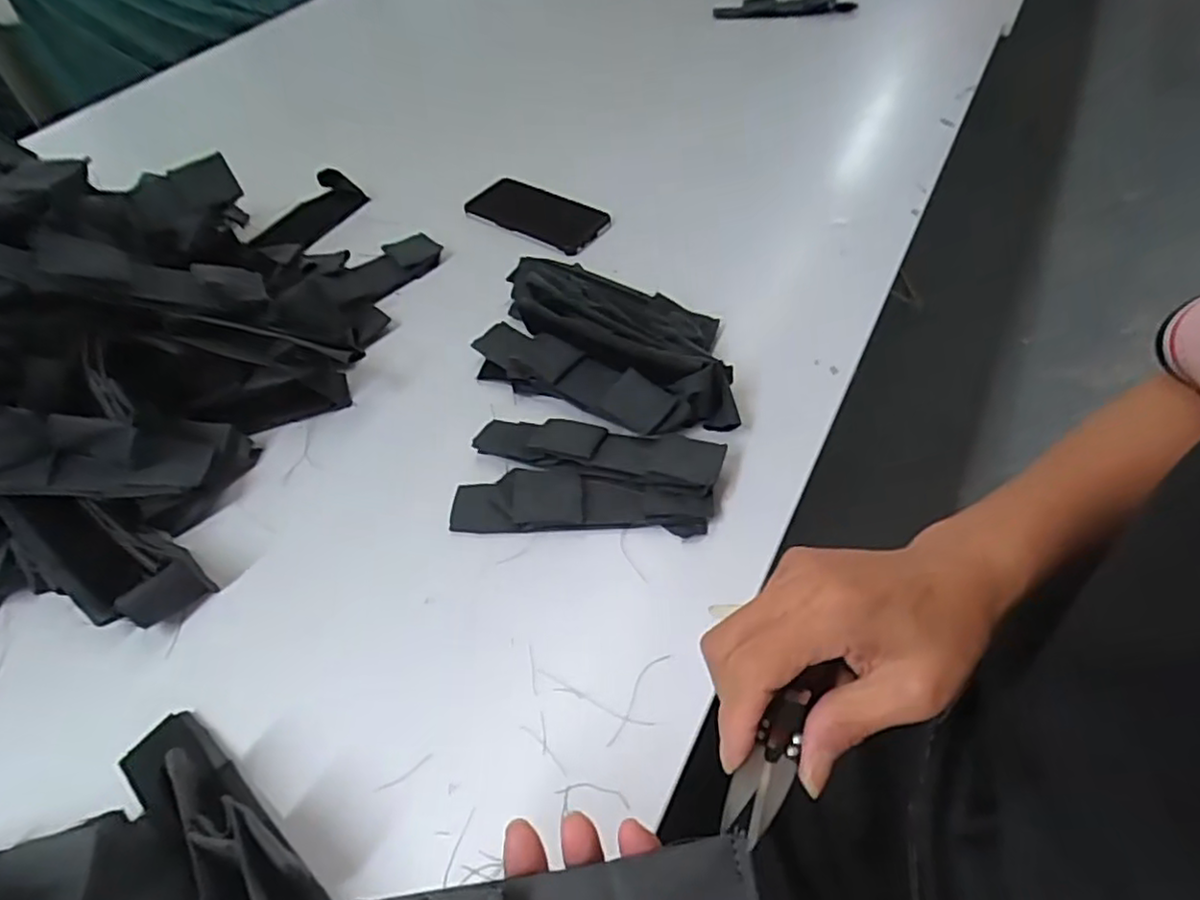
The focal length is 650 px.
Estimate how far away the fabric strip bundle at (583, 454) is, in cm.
50.8
